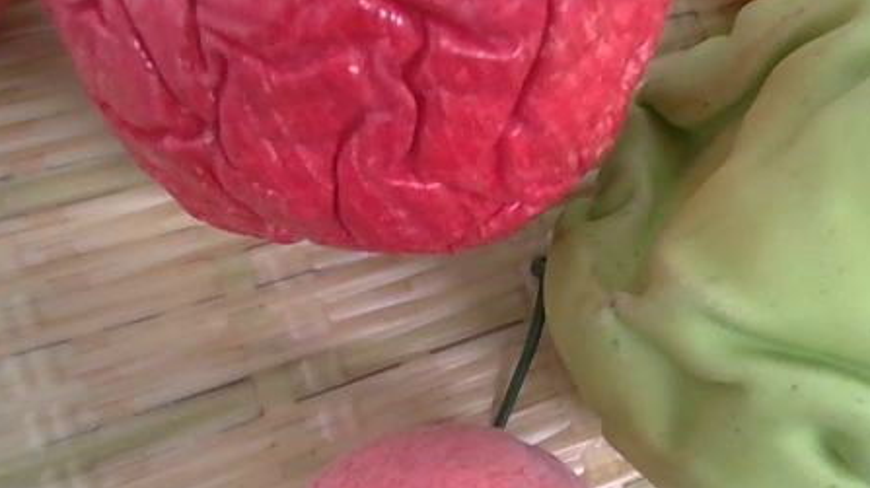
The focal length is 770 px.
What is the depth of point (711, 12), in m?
0.123
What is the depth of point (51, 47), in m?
0.099
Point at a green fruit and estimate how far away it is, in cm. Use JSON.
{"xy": [806, 278], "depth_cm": 6.6}
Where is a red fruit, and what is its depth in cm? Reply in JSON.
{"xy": [370, 61], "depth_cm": 5.6}
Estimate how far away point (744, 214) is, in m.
0.070
